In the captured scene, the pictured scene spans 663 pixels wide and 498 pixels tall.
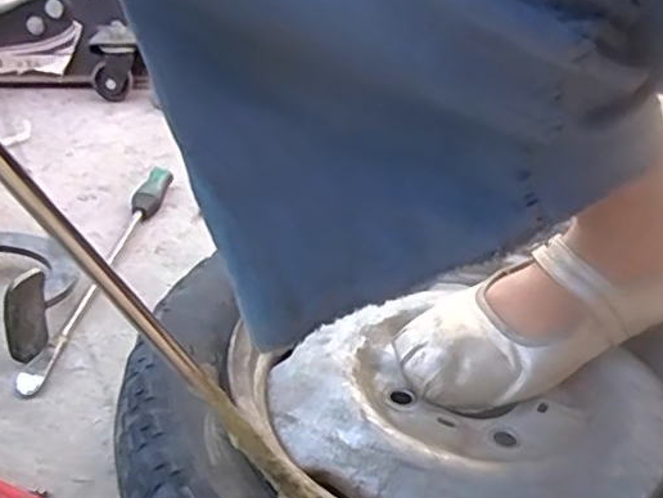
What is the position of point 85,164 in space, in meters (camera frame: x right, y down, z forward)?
(-0.309, -0.105, 0.902)

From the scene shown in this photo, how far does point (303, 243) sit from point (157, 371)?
0.156 meters

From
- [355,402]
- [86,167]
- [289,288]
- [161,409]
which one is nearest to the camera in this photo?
[289,288]

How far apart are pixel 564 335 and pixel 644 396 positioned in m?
0.071

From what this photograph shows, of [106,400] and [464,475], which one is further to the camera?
[106,400]

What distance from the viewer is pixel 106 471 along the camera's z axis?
1.535 feet

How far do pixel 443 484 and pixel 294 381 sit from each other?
123 millimetres

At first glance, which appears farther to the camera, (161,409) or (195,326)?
(195,326)

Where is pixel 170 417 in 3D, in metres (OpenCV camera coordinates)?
(-0.093, 0.097, 0.403)

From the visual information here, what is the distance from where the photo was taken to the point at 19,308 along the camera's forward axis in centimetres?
54.8

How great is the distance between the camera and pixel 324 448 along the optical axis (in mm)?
423

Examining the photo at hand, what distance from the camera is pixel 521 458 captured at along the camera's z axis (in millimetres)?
425

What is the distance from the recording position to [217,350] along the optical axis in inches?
18.51

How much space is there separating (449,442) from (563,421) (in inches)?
3.03

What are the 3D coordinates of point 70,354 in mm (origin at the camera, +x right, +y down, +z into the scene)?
(-214, 86, 575)

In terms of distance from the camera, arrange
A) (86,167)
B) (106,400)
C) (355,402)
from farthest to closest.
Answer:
(86,167) > (106,400) > (355,402)

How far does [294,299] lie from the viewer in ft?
1.140

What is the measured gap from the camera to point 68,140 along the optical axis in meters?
0.965

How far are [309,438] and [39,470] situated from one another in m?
0.189

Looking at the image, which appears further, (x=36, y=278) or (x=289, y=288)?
(x=36, y=278)

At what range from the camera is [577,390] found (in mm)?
478

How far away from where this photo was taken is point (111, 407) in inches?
20.83

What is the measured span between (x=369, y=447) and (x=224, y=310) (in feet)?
0.477
